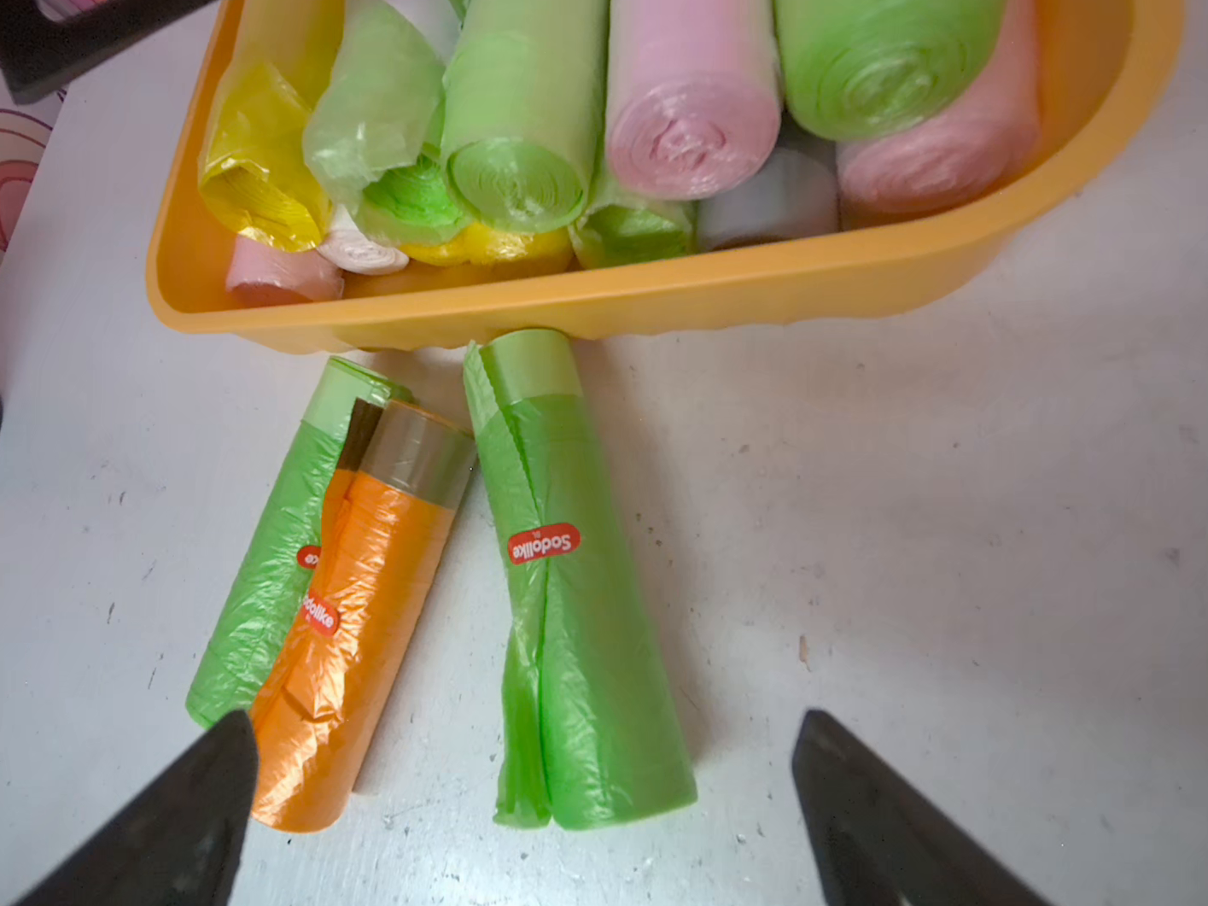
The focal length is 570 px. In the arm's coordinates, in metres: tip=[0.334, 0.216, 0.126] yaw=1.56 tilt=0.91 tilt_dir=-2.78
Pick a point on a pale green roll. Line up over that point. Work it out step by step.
Pale green roll: pixel (530, 60)
Going straight down, the gripper lands at: (648, 707)
Gap right in the picture ≈ -0.008 m
Gap up in the picture ≈ 0.166 m
Picture right, in the arm's axes = (cos(yaw), sin(yaw)) = (cos(1.56), sin(1.56)) = (0.011, 1.000)
Picture up, in the arm's axes = (-sin(yaw), cos(yaw)) = (-1.000, 0.011)
Move = gap right · picture right + gap up · picture up = -0.008 · (0.011, 1.000) + 0.166 · (-1.000, 0.011) = (-0.166, -0.006) m
Target = tip + move = (0.334, 0.216) + (-0.166, -0.006) = (0.168, 0.210) m
Distance to move = √((-0.166)² + (-0.006)²) = 0.166 m
Lined up before the move (within 0.02 m)? 0.166 ≥ 0.02, so no
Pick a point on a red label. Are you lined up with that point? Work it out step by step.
Red label: pixel (553, 540)
Going straight down, the gripper lands at: (648, 707)
Gap right in the picture ≈ -0.025 m
Gap up in the picture ≈ 0.045 m
Picture right, in the arm's axes = (cos(yaw), sin(yaw)) = (cos(1.56), sin(1.56)) = (0.011, 1.000)
Picture up, in the arm's axes = (-sin(yaw), cos(yaw)) = (-1.000, 0.011)
Move = gap right · picture right + gap up · picture up = -0.025 · (0.011, 1.000) + 0.045 · (-1.000, 0.011) = (-0.045, -0.025) m
Target = tip + move = (0.334, 0.216) + (-0.045, -0.025) = (0.289, 0.191) m
Distance to move = √((-0.045)² + (-0.025)²) = 0.051 m
Lined up (within 0.02 m)? 0.051 ≥ 0.02, so no
